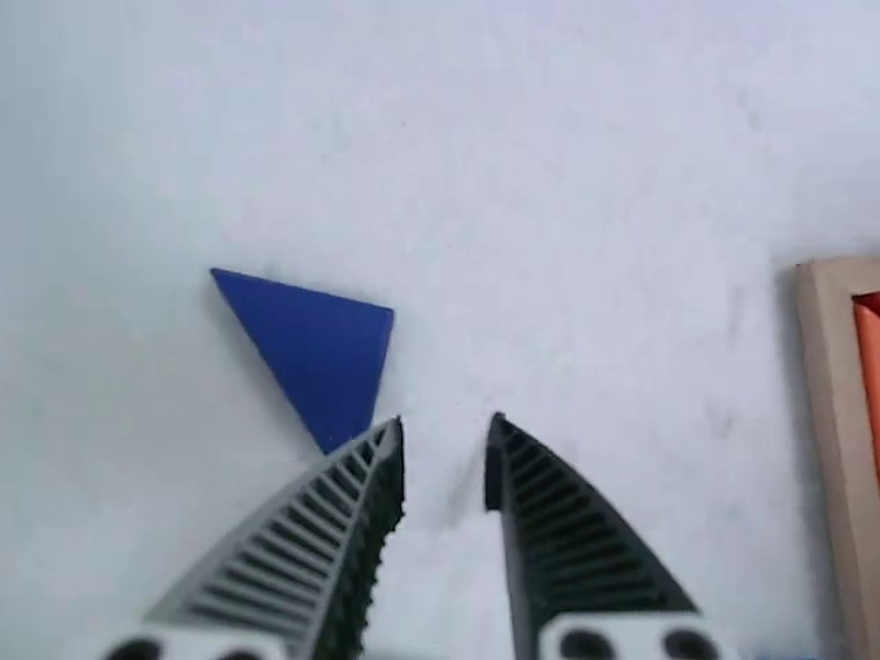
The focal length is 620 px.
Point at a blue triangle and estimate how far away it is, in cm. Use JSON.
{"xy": [312, 344], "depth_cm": 14.9}
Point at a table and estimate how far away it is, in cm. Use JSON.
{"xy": [578, 139], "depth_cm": 16.2}
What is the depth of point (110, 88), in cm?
15.8
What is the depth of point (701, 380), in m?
0.16
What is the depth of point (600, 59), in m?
0.16
